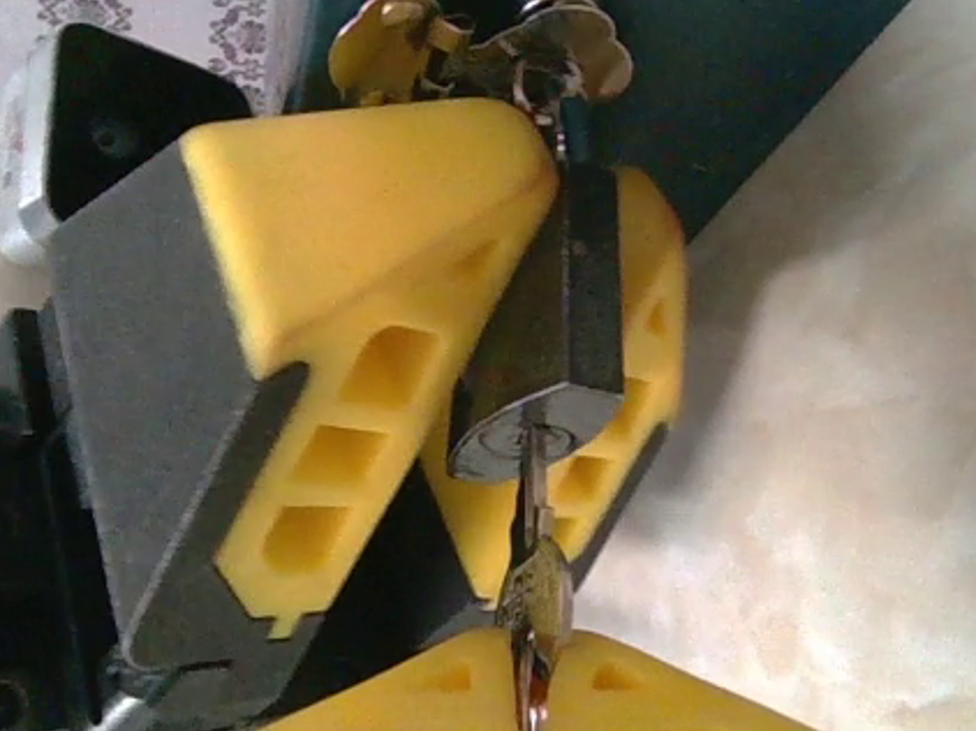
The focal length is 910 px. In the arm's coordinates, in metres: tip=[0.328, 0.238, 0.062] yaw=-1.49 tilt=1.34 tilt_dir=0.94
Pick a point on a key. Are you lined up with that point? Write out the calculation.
Key: pixel (526, 588)
Where the gripper would land, going straight down: (932, 661)
Gap right in the image ≈ 0.004 m
Gap up in the image ≈ 0.010 m
Image right, in the arm's axes = (cos(yaw), sin(yaw)) = (cos(-1.49), sin(-1.49)) = (0.081, -0.997)
Image up, in the arm's axes = (-sin(yaw), cos(yaw)) = (0.997, 0.081)
Move = gap right × image right + gap up × image up = 0.004 × (0.081, -0.997) + 0.010 × (0.997, 0.081) = (0.010, -0.003) m
New position = tip + move = (0.328, 0.238) + (0.010, -0.003) = (0.338, 0.235) m
Length of the move = √(0.010² + (-0.003)²) = 0.010 m
Lined up (within 0.02 m)? 0.010 < 0.02, so yes
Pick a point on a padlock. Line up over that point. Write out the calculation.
Padlock: pixel (553, 352)
Where the gripper would land, going straight down: (932, 661)
Gap right in the image ≈ 0.005 m (as if seen from straight overhead; perspective puts the point's pixel left of the landing spot)
Gap up in the image ≈ 0.034 m
Image right, in the arm's axes = (cos(yaw), sin(yaw)) = (cos(-1.49), sin(-1.49)) = (0.081, -0.997)
Image up, in the arm's axes = (-sin(yaw), cos(yaw)) = (0.997, 0.081)
Move = gap right × image right + gap up × image up = 0.005 × (0.081, -0.997) + 0.034 × (0.997, 0.081) = (0.034, -0.002) m
New position = tip + move = (0.328, 0.238) + (0.034, -0.002) = (0.362, 0.236) m
Length of the move = √(0.034² + (-0.002)²) = 0.034 m
Lined up already (within 0.02 m)? 0.034 ≥ 0.02, so no
